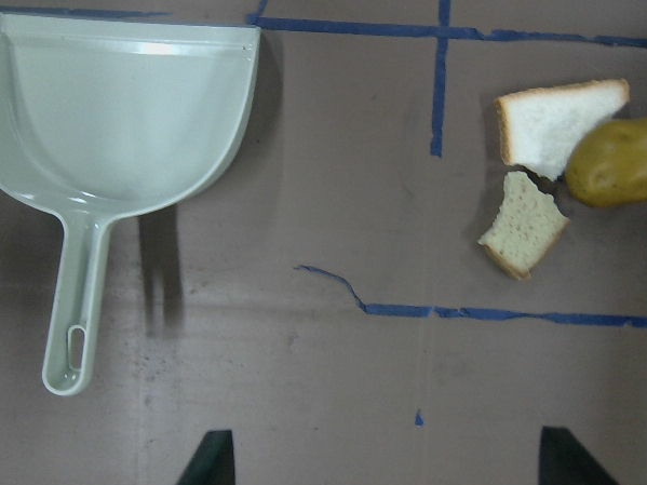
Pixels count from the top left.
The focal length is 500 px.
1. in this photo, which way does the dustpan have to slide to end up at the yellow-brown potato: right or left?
right
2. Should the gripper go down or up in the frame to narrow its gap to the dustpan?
up
